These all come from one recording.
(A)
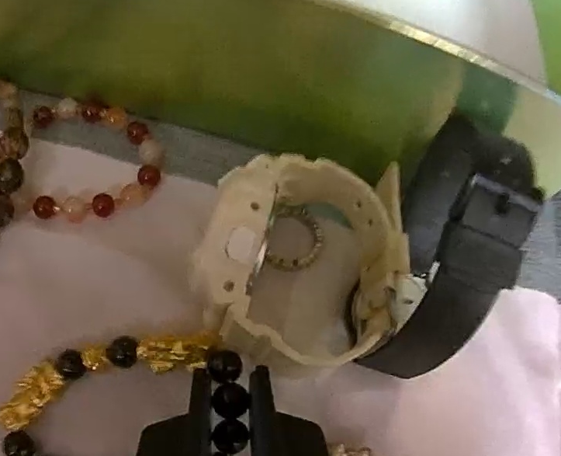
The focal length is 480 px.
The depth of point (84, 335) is 13.3 centimeters.
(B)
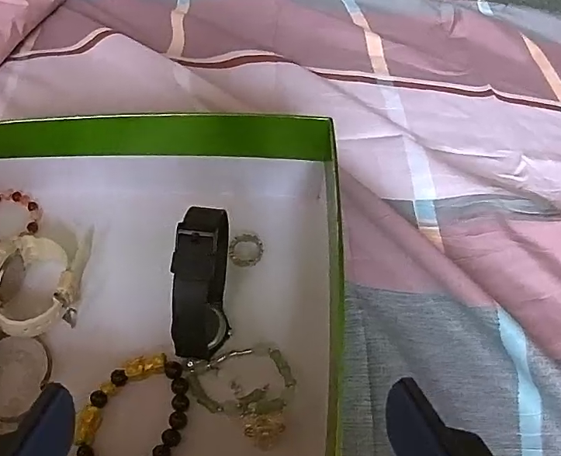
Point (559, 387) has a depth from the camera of 22.1 centimeters.
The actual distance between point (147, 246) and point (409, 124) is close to 23.4 centimeters.
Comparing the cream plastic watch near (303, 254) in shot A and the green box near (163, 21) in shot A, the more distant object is the cream plastic watch.
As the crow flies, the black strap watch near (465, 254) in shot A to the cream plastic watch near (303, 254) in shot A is 6.5 centimeters.
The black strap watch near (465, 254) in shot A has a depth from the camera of 10.2 centimeters.
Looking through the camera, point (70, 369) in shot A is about 12.4 centimeters away.
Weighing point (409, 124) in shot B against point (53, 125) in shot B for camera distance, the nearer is point (53, 125) in shot B.
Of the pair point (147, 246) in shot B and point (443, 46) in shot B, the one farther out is point (443, 46) in shot B.
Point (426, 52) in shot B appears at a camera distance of 45.7 centimeters.
